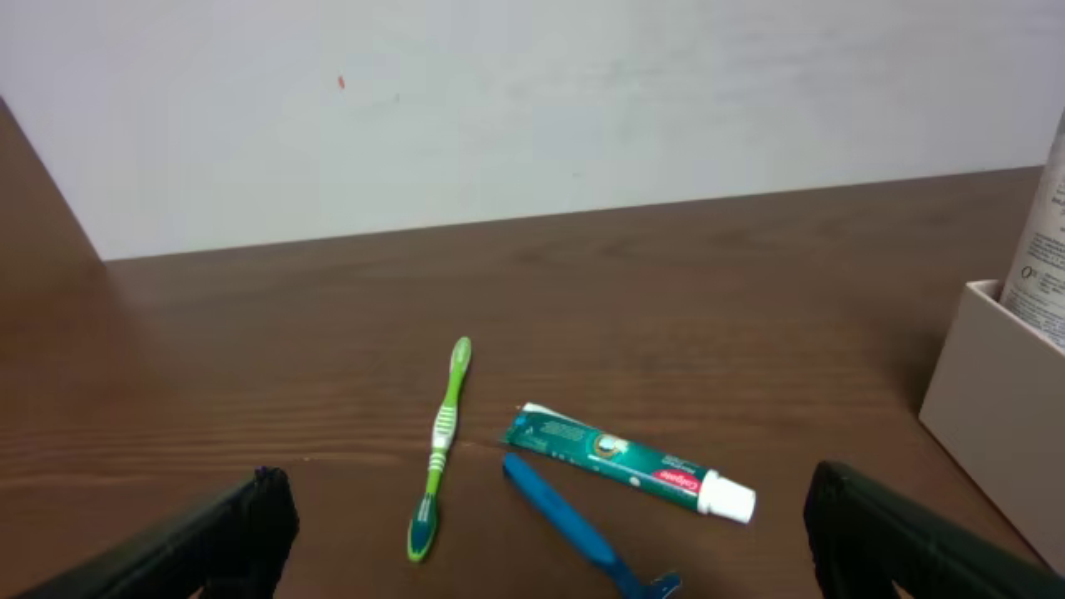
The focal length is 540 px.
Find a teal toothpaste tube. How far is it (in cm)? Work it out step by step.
Location: (544, 431)
Edges: (514, 420), (753, 508)
Size in pixels = √((753 − 514)² + (508 − 420)²) = 255 px
Actual size ≈ 14.0 cm
Depth = focal length × actual size ÷ size in pixels = 540 × 14.0 ÷ 255 = 29.6 cm
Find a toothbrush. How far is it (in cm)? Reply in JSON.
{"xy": [423, 521], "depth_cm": 27.4}
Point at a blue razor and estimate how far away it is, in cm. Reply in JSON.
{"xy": [549, 501], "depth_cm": 27.1}
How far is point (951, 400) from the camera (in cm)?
27.3
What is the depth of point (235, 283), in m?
0.55
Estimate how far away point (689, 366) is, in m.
0.37
